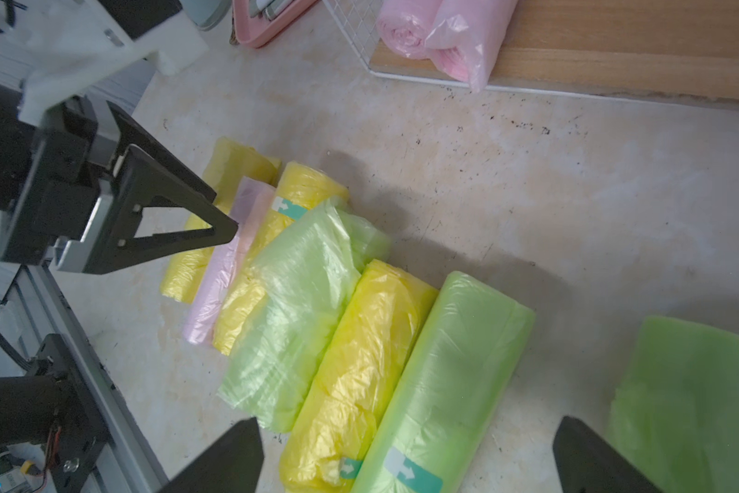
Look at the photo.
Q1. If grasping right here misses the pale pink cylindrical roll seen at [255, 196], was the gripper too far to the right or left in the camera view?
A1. Right

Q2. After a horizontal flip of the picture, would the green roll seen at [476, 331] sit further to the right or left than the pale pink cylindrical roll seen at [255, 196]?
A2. Left

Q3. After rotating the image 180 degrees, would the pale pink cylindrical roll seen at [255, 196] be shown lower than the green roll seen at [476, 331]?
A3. Yes

